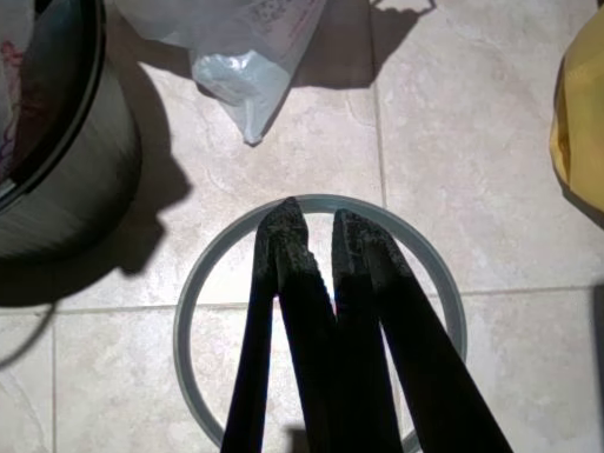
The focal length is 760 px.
<question>Give me the range from the camera to point x=284, y=160.</question>
<answer>Approximately 26.8 inches.</answer>
<question>Are the camera and point x=68, y=39 less than 7 inches apart? Write 1 for yes and 0 for no.</question>
<answer>0</answer>
<question>Quick sanity check: point x=61, y=41 more than 30 inches out from the camera? Write 1 for yes and 0 for no.</question>
<answer>0</answer>
<question>What is the true 3D distance from point x=284, y=160 to point x=77, y=253?</question>
<answer>approx 7.8 inches</answer>
<question>Please tell me the depth of point x=506, y=79 as seen from the camera.</question>
<answer>27.3 inches, roughly.</answer>
